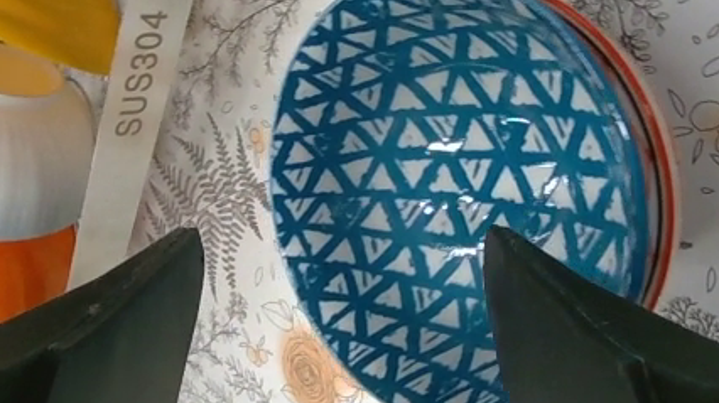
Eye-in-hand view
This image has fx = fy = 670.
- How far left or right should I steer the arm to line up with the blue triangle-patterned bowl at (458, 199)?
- right: 1.4 inches
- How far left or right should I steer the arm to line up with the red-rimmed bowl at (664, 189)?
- right: 2.7 inches
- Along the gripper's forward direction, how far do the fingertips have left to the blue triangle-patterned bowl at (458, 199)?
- 1.8 inches
